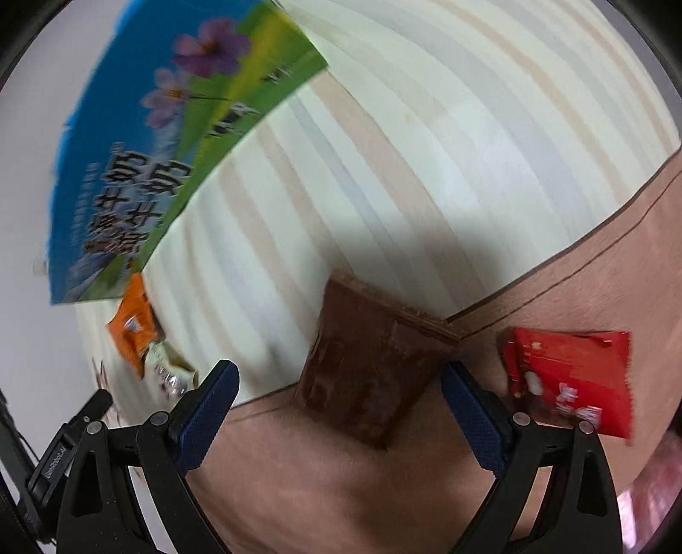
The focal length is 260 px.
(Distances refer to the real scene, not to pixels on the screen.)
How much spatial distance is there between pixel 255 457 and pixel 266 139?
246mm

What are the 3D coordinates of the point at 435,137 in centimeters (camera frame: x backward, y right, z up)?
(-10.3, 4.5, 7.1)

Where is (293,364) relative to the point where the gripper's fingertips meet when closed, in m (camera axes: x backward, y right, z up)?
(-0.024, -0.029, -0.010)

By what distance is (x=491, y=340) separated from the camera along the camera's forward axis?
10.7 cm

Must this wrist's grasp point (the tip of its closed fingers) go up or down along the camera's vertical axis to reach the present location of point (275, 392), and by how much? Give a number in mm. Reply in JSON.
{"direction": "down", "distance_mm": 35}

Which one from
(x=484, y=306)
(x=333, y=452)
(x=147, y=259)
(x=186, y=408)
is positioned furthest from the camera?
(x=147, y=259)

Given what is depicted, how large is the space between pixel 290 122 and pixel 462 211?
0.111 m

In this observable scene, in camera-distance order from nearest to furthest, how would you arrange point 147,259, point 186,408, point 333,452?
point 186,408 → point 333,452 → point 147,259

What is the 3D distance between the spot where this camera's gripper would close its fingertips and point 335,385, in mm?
15

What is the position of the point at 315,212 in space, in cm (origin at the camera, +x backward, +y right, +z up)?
(-13.4, -1.3, 4.0)

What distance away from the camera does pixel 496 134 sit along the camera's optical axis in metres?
0.091

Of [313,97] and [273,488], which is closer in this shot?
[313,97]

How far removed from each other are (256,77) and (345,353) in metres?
0.159

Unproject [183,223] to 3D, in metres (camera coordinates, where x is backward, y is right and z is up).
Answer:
(-0.182, -0.128, 0.053)

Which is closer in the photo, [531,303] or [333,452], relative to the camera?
[531,303]

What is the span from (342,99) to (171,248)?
0.591 ft

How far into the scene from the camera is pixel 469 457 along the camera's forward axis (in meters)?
0.117

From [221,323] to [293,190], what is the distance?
0.349ft

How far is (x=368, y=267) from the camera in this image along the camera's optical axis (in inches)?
4.93

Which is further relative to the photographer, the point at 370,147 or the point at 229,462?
the point at 229,462

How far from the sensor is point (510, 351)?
0.336ft

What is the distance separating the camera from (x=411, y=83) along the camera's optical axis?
102 mm

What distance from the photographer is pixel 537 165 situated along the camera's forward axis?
0.085 metres

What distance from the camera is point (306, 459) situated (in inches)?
6.41

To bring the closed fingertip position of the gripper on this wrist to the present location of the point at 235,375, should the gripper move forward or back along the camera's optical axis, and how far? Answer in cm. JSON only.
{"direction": "back", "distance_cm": 2.5}

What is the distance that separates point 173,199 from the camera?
0.163 m

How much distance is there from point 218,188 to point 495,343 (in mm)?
194
